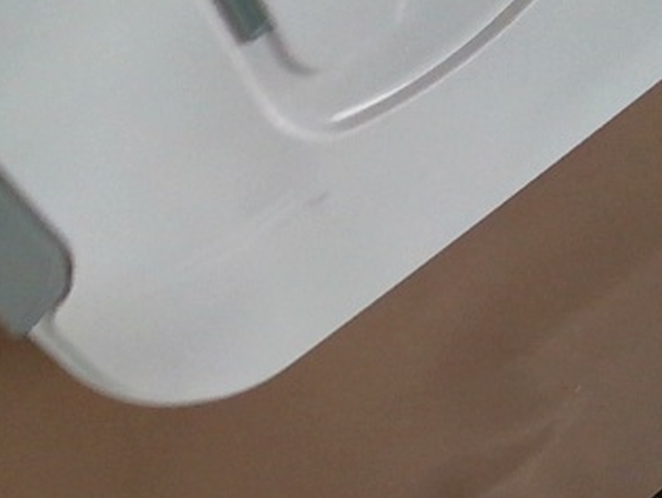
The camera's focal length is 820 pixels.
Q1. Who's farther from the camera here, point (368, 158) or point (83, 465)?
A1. point (83, 465)

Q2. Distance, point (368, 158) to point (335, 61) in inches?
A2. ~1.4 inches

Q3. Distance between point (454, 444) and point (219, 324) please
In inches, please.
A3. ~15.9 inches

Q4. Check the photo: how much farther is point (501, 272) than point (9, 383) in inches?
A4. ~5.9 inches

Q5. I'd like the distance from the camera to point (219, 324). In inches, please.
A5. ~11.3 inches

